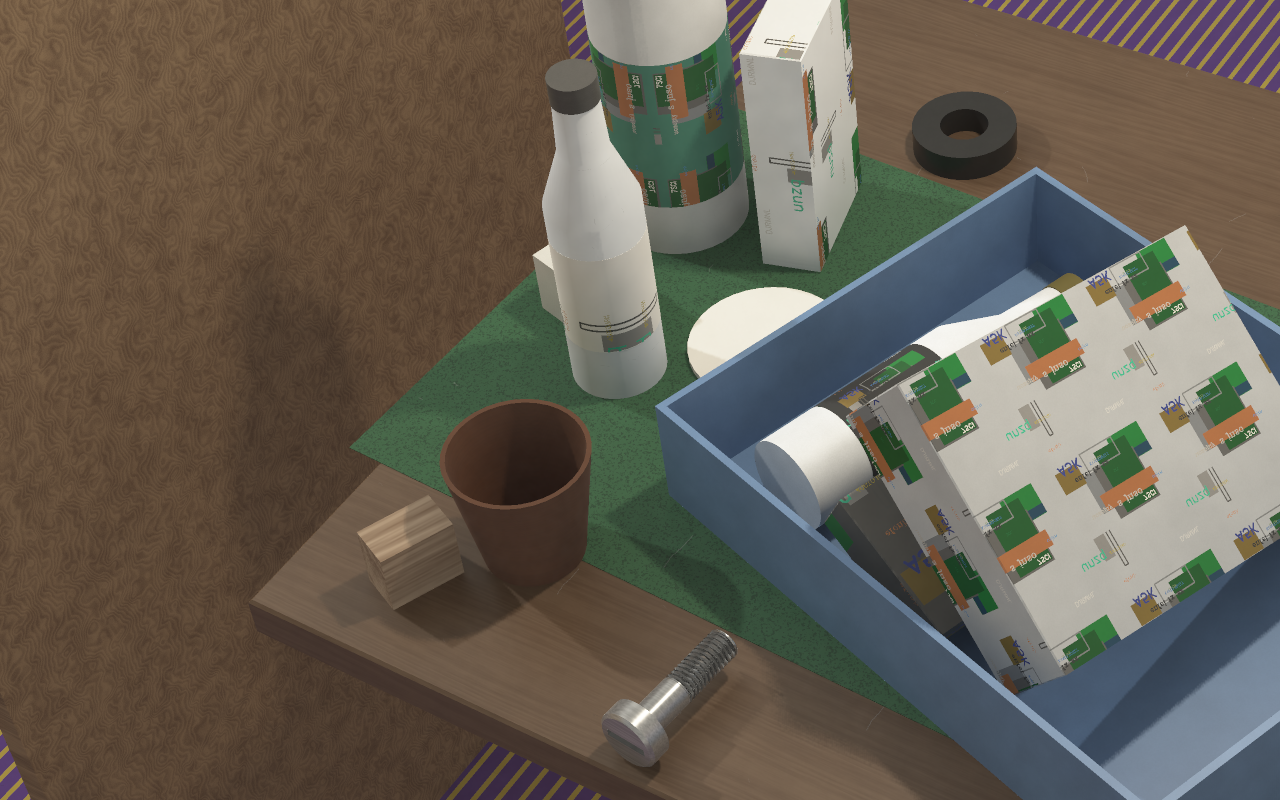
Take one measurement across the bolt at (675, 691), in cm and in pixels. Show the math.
Actual size ≈ 9.1 cm
Edges: (616, 751), (730, 637)
Size in the image = √((730 - 616)² + (751 - 637)²) = 161 px
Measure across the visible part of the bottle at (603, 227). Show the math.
Actual size ≈ 5.9 cm
Edges: (547, 236), (645, 221)
Size in the image = √((645 - 547)² + (236 - 221)²) = 99 px
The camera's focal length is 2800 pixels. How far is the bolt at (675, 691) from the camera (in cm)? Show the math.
Distance from the camera = focal length × actual size / size in the image = 2800 × 9.1 / 161 = 158.3 cm
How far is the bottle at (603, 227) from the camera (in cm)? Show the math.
Distance from the camera = focal length × actual size / size in the image = 2800 × 5.9 / 99 = 166.9 cm
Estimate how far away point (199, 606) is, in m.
2.117
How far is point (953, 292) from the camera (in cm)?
174.0
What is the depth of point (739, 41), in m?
3.270
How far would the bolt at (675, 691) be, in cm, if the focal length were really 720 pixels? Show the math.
Distance from the camera = focal length × actual size / size in the image = 720 × 9.1 / 161 = 40.7 cm
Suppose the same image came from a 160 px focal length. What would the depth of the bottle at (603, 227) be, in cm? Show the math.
Distance from the camera = focal length × actual size / size in the image = 160 × 5.9 / 99 = 9.5 cm
